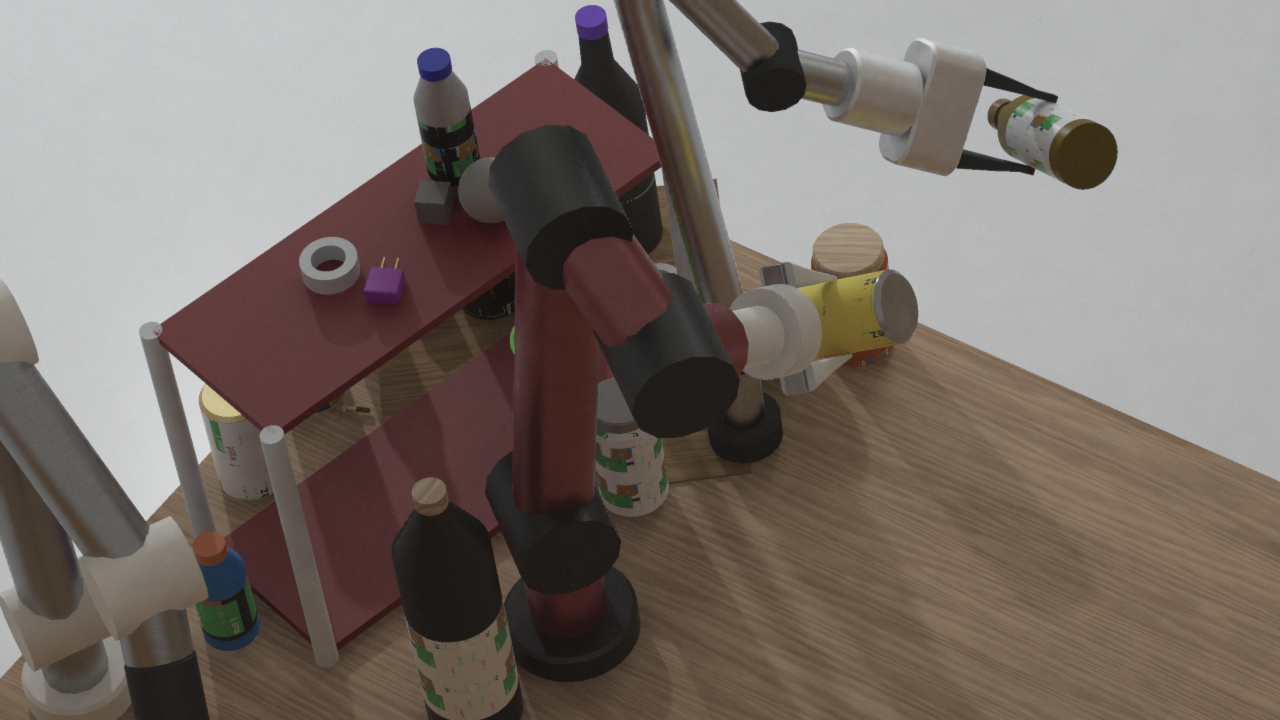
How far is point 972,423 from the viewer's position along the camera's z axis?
4.55m

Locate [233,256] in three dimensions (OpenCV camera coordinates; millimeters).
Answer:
(-498, -127, 5913)

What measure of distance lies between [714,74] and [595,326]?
2043 millimetres

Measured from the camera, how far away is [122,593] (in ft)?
13.37

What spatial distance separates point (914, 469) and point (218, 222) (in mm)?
1653

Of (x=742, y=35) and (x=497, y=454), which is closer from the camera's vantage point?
(x=742, y=35)

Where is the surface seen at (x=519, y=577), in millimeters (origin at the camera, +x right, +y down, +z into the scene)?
(-112, 202, 4485)

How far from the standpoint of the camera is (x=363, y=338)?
14.003 feet

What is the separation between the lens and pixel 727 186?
5.90 metres

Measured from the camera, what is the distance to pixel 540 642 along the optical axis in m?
4.39

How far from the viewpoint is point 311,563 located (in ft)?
14.20

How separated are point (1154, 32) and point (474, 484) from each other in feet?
5.71

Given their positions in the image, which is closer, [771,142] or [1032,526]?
[1032,526]

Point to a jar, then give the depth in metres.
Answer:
(627,458), 4.445 metres

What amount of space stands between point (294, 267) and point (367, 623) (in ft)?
1.16

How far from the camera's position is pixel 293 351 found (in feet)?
14.00

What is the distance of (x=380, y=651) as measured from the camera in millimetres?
4444

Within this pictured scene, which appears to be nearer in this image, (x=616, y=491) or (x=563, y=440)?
(x=563, y=440)
